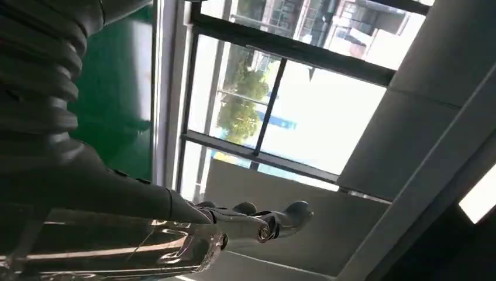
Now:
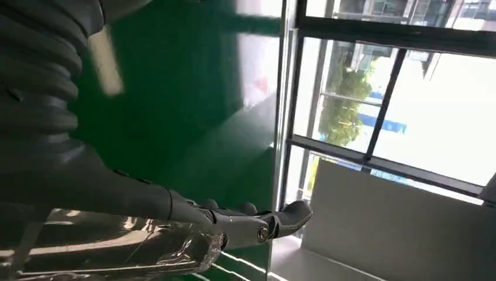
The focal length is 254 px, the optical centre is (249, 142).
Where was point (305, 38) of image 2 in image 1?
[200, 36]
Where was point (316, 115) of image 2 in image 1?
[213, 111]
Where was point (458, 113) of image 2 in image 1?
[324, 117]
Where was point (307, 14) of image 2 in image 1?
[202, 12]
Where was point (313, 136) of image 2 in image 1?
[210, 132]
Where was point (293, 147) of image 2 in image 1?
[187, 142]
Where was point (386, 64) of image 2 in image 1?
[275, 68]
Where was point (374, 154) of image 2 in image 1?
[261, 150]
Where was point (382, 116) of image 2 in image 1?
[268, 115]
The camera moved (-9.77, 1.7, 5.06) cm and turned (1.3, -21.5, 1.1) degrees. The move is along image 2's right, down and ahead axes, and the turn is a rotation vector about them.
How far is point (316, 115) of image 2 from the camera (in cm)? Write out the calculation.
Match in image 1: (213, 111)
Lens distortion: small
With the camera's turn undone = (213, 111) rotated by (-1.3, 21.5, -1.1) degrees = (309, 116)
Shift in x = 309 - 316 = -7 px, too small to triangulate
Estimated depth ~ 303.8 cm
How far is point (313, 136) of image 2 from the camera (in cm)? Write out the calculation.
Match in image 1: (210, 132)
Lens distortion: small
With the camera's turn undone = (210, 132) rotated by (-1.3, 21.5, -1.1) degrees = (306, 138)
Shift in x = 306 - 313 = -7 px, too small to triangulate
Estimated depth ~ 316.4 cm
